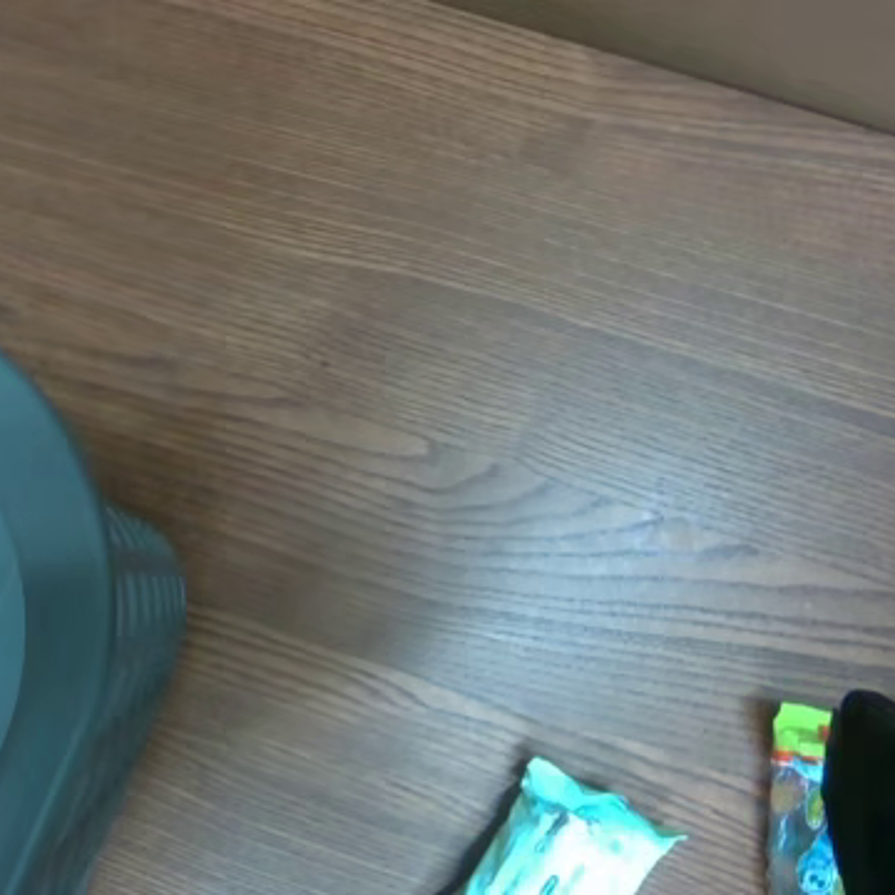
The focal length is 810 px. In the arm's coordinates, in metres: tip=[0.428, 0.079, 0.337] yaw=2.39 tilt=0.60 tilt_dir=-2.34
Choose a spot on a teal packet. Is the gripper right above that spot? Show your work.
Teal packet: pixel (575, 846)
Going straight down, the gripper lands at: (376, 606)
Gap right in the image ≈ 0.097 m
Gap up in the image ≈ -0.111 m
Image right, in the arm's axes = (cos(yaw), sin(yaw)) = (cos(2.39), sin(2.39)) = (-0.731, 0.683)
Image up, in the arm's axes = (-sin(yaw), cos(yaw)) = (-0.683, -0.731)
Move = gap right × image right + gap up × image up = 0.097 × (-0.731, 0.683) + (-0.111) × (-0.683, -0.731) = (0.005, 0.147) m
Target = tip + move = (0.428, 0.079) + (0.005, 0.147) = (0.433, 0.226) m
Length of the move = √(0.005² + 0.147²) = 0.147 m
Lined up (within 0.02 m)? 0.147 ≥ 0.02, so no
